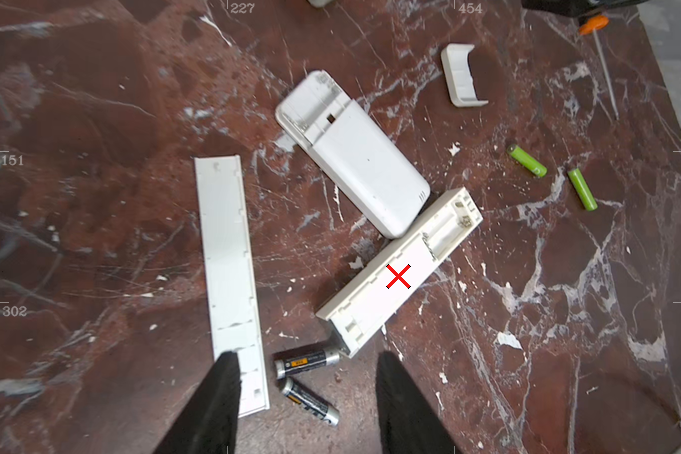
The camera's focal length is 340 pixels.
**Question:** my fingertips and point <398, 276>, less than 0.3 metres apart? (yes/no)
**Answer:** Yes

